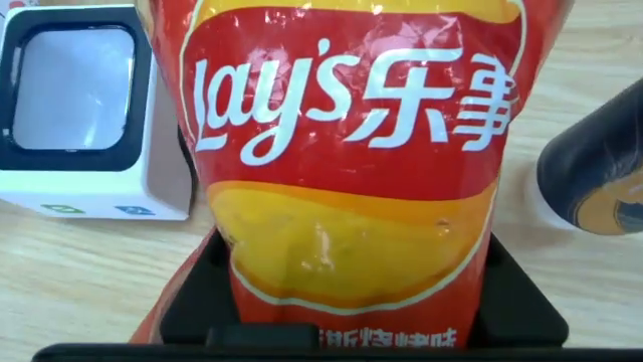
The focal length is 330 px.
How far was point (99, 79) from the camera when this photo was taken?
0.586 ft

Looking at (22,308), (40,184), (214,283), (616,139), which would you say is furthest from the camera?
(22,308)

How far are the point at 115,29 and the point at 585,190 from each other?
252mm

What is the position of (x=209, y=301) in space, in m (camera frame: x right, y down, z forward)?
(-0.025, 0.026, 0.074)

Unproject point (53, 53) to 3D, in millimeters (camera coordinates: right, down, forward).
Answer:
(-149, -73, 183)

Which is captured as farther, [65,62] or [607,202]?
[65,62]

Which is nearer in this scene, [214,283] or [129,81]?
[214,283]

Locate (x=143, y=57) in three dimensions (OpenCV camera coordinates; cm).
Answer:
(-9.6, -6.8, 17.7)

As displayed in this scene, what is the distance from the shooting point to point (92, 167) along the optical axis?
0.171 m

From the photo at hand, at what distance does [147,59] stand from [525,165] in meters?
0.235

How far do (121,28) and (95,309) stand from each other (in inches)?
6.84

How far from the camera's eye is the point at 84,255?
0.221m

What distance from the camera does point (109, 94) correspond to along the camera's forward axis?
0.177 m

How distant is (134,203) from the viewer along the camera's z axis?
18.4cm

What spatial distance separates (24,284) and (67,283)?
0.099 ft

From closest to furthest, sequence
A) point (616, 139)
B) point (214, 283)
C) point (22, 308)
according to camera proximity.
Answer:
point (214, 283) < point (616, 139) < point (22, 308)

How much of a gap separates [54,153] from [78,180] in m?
0.021

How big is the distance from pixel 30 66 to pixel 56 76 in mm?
17

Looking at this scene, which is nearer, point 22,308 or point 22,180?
point 22,180

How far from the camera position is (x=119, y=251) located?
220mm

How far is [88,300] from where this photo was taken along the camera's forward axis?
0.705ft

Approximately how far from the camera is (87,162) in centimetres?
17.2

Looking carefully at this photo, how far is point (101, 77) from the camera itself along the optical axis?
179 millimetres
